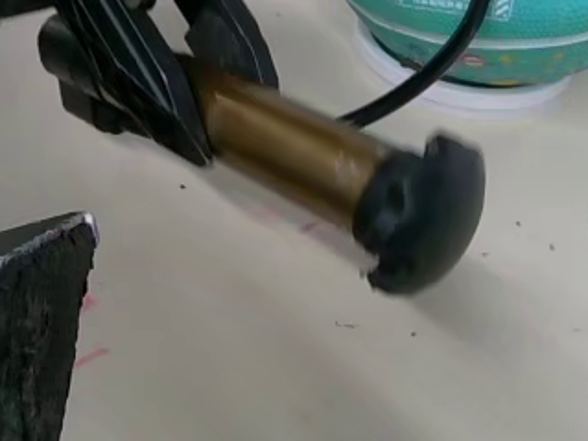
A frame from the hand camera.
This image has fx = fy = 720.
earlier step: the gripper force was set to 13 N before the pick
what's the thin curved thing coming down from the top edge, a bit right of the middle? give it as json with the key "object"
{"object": "black cable or hose"}
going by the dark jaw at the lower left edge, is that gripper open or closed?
can't tell, only one jaw shows
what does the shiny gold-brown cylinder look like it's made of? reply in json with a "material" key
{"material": "metal, maybe brass"}
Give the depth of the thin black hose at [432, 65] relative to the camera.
The camera is 28.5 centimetres from the thin black hose at [432, 65].
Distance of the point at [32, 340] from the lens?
Approximately 7.9 centimetres.
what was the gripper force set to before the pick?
13 N
